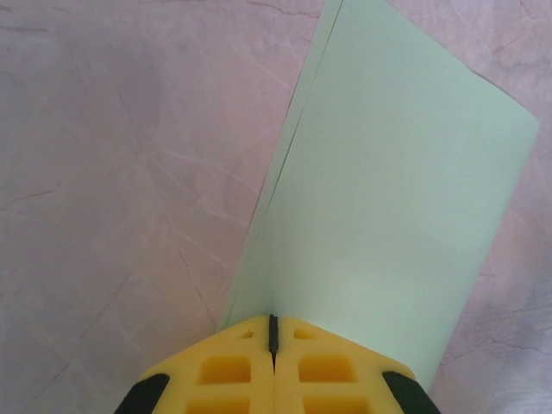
Prompt: What distance separates the point at (188,295) from the camera in m? Answer in a sentence.
Response: The point at (188,295) sits about 0.080m away.

Prompt: Hey, which is nearer the camera, the point at (464,307) or the point at (62,171)? Answer in a sentence.
Response: The point at (62,171) is nearer.

Prompt: distance camera the point at (204,20)
(Unit: m) Tell me briefly.
Response: Maybe 0.065m.

Prompt: I'm wondering how far the point at (464,307) is from the point at (188,295). (Unit: m) Tell me briefly.
Response: Roughly 0.121m in a straight line.

